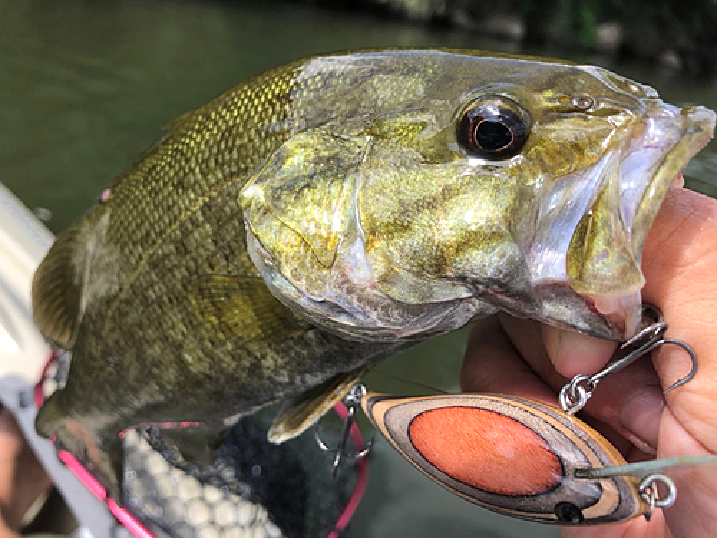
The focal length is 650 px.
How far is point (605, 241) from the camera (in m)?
0.102
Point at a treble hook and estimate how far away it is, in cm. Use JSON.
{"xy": [643, 347], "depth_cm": 11.5}
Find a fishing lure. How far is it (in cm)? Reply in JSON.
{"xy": [529, 448], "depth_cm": 12.1}
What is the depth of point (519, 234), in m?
0.108
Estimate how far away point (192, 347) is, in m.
0.152
